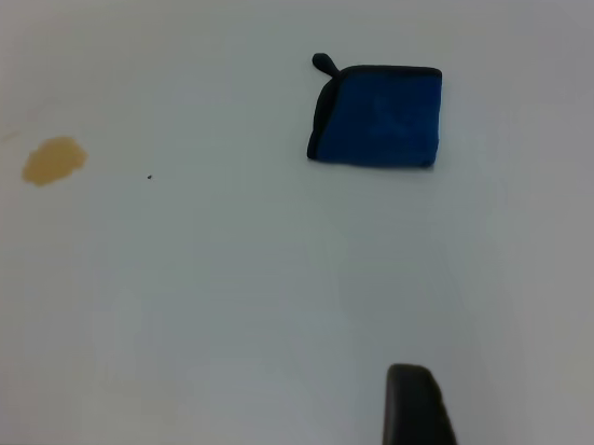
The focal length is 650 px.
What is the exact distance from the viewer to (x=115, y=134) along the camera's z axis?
62.4cm

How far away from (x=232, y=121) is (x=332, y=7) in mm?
185

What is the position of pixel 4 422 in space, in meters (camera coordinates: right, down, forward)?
(-0.215, 0.148, 0.478)

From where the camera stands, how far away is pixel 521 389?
1.571ft

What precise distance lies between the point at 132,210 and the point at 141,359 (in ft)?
0.46

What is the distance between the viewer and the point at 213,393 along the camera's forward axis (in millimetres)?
484

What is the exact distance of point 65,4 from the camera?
73.0cm

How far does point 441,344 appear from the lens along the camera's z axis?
499 millimetres

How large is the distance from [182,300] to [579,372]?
0.30 m

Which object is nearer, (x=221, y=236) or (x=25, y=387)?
(x=25, y=387)

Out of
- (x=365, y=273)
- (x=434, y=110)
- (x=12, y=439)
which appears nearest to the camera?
(x=12, y=439)

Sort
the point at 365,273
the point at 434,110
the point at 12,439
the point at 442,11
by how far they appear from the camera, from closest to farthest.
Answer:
the point at 12,439 → the point at 365,273 → the point at 434,110 → the point at 442,11

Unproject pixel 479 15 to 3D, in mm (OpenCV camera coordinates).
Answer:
(187, -213, 692)

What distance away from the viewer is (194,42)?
2.259 feet

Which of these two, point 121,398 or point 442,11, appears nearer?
point 121,398

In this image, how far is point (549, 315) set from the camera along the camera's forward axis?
1.672 feet

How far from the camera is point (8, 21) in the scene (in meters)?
0.72

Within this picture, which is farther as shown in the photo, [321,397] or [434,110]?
[434,110]

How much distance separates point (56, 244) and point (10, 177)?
3.65 inches

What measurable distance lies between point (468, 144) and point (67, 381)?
395 mm

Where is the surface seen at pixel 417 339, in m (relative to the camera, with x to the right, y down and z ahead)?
(0.091, 0.089, 0.501)

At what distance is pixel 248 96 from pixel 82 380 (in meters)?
0.31

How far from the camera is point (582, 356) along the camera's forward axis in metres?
0.49
